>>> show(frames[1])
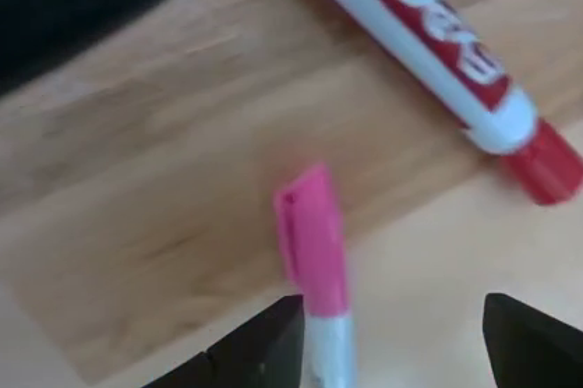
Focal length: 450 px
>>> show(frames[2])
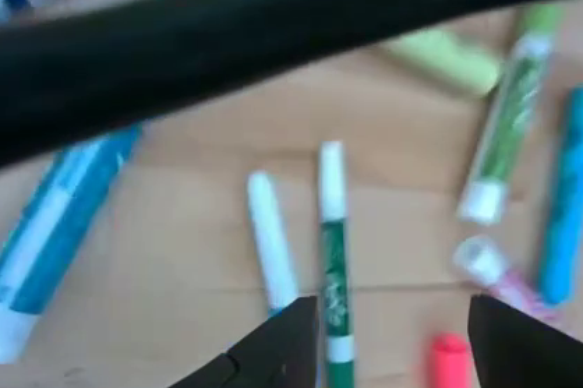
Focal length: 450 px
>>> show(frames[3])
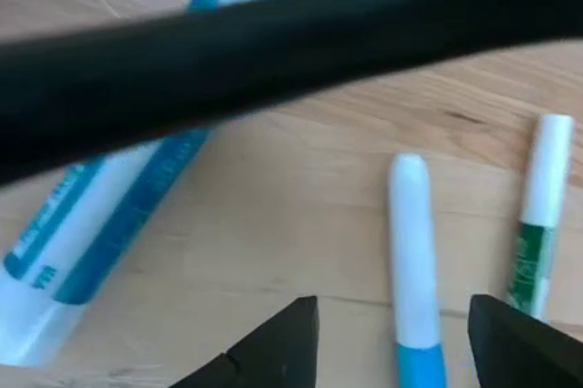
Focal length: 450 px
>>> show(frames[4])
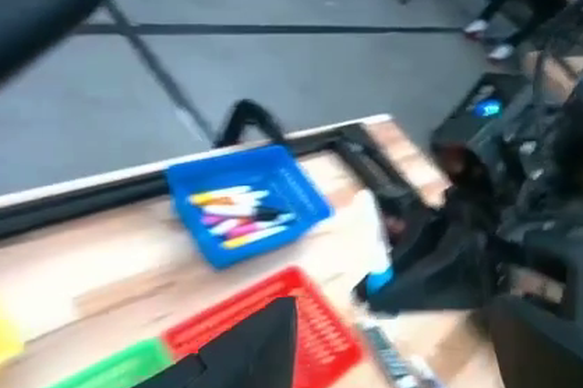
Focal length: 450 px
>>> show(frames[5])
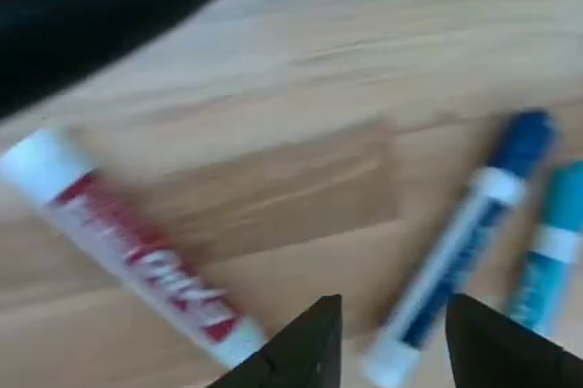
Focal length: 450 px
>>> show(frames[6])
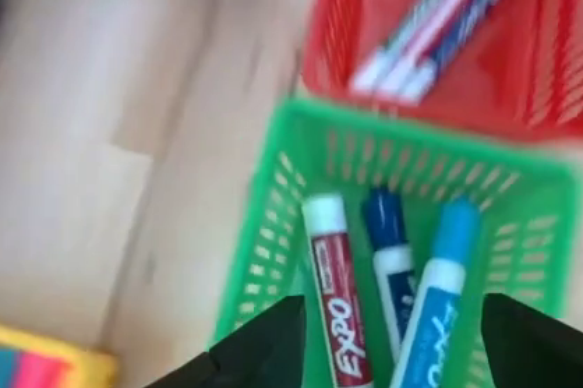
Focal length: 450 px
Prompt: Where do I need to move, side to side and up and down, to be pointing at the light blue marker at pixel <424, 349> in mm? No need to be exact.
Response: 16 millimetres right and 47 millimetres down

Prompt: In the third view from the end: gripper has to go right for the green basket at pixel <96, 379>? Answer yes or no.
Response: No

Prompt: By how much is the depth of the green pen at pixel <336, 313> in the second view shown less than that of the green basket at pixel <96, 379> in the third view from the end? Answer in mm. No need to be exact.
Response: 129 millimetres

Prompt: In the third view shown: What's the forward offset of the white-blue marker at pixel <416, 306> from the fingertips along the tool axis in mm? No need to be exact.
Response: Approximately 11 millimetres

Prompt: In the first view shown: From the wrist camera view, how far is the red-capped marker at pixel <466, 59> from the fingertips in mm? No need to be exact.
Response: Approximately 62 millimetres

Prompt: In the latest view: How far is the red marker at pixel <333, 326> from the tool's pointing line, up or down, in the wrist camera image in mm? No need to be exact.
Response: 44 millimetres down

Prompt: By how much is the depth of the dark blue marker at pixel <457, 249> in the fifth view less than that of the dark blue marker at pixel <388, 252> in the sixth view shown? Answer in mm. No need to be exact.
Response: 26 millimetres

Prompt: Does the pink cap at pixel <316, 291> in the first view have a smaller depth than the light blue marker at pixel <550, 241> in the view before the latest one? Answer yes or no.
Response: Yes

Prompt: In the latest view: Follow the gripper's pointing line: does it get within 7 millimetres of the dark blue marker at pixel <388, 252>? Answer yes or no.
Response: No

